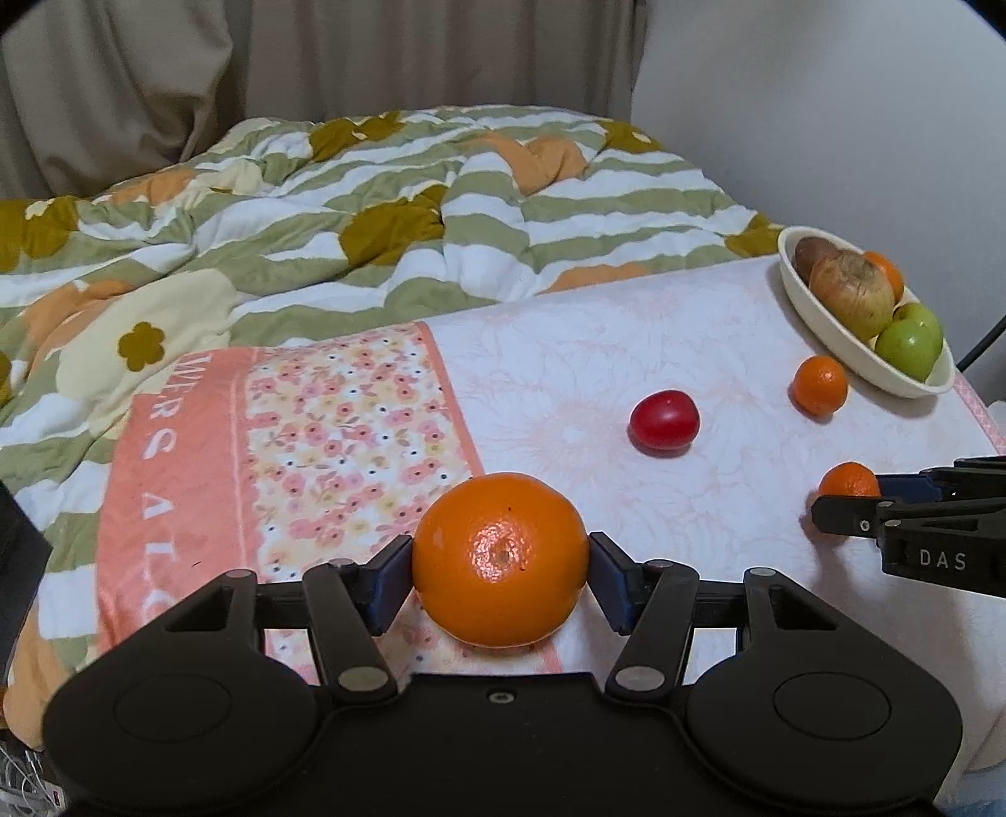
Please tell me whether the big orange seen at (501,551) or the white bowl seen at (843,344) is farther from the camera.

white bowl

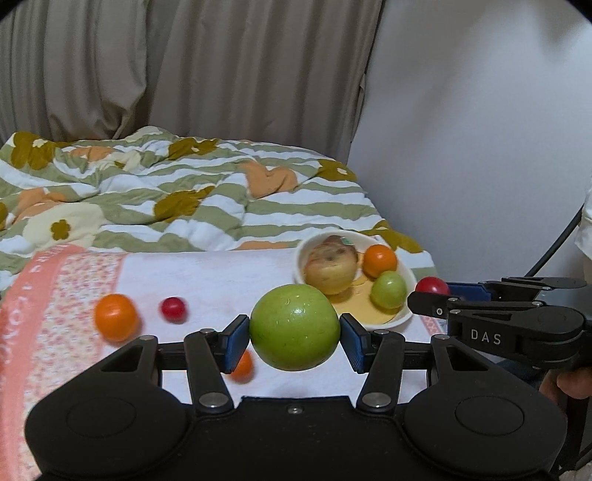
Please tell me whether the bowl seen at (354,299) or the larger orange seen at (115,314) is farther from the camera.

bowl

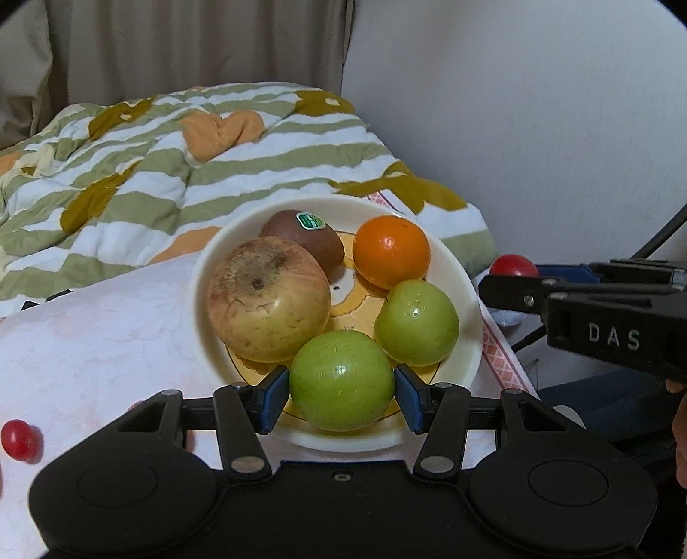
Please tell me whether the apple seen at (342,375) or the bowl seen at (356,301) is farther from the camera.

bowl

